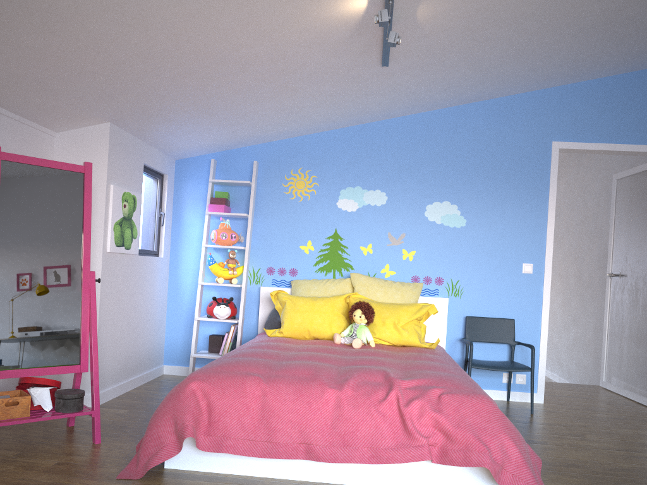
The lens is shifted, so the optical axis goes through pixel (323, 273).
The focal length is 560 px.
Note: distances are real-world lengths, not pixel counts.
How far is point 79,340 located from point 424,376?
5.98ft

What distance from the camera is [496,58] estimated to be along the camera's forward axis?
12.0ft

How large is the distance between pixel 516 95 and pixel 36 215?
3677mm

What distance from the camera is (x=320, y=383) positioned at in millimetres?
2660

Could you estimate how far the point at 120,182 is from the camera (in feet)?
12.5

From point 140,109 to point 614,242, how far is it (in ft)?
14.5

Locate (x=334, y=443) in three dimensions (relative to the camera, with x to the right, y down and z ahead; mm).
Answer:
(49, 757, 2485)

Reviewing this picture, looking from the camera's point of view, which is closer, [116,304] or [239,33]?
[239,33]

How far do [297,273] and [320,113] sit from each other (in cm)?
132

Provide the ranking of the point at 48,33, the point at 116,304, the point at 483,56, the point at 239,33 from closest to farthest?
the point at 48,33 < the point at 239,33 < the point at 483,56 < the point at 116,304

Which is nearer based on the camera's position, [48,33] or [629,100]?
[48,33]

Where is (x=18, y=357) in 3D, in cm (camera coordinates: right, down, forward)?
(-151, 42, 278)

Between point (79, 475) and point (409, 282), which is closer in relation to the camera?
point (79, 475)

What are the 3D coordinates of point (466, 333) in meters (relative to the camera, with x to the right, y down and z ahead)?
(1.15, 0.49, 4.50)

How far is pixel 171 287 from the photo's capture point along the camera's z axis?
4812 mm

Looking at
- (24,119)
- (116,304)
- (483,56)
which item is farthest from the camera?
(116,304)

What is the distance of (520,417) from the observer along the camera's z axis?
4.03 m

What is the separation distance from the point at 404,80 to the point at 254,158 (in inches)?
60.4

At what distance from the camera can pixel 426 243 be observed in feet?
15.2

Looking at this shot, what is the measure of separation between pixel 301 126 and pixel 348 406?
2615mm

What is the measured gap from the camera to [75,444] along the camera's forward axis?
2.88 metres

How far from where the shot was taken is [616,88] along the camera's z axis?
4503 mm

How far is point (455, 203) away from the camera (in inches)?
181
